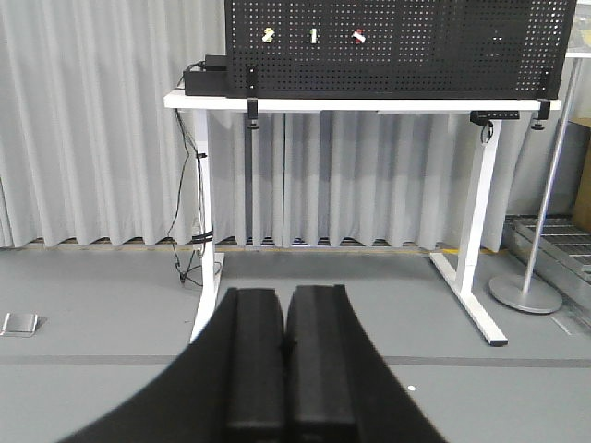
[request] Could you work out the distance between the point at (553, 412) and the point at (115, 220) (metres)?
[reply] Best guess: 1.87 m.
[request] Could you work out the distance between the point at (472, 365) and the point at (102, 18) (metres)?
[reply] Best guess: 1.93 m.
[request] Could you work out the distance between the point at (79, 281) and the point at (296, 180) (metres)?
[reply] Best guess: 1.04 m.
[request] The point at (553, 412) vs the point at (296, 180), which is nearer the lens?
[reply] The point at (553, 412) is nearer the lens.
